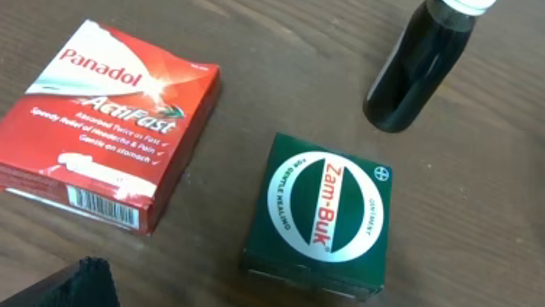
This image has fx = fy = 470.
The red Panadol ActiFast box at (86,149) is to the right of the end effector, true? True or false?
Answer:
false
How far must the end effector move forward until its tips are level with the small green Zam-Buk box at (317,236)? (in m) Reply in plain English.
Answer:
0.091m or so.
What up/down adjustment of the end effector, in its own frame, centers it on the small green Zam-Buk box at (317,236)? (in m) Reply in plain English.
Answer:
The up/down offset of the small green Zam-Buk box at (317,236) from the tool axis, in gripper coordinates, is 0.067m down.
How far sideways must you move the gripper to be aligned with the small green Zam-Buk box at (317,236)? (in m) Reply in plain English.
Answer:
Around 0.003m to the left.
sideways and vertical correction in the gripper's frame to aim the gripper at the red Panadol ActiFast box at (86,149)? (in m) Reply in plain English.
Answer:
It's 0.098m to the left and 0.027m down in the gripper's frame.
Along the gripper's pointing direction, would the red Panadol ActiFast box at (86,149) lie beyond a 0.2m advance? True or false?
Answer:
false
